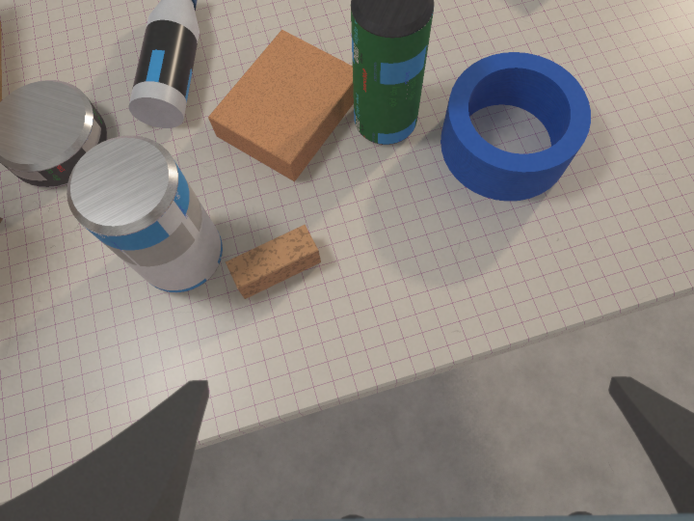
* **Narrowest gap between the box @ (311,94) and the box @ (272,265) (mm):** 51
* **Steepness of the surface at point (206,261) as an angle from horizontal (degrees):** 90
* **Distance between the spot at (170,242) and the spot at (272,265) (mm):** 81
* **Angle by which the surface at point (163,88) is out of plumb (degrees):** 62
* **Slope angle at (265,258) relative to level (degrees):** 0
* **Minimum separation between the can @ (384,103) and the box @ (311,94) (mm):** 5
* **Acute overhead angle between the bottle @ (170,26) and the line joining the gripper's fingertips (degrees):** 86
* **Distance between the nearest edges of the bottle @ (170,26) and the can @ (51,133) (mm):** 27
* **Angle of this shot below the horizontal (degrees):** 70
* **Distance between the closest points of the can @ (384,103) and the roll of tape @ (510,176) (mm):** 22
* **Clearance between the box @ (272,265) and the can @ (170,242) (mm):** 12
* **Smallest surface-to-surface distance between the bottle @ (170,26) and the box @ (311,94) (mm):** 25
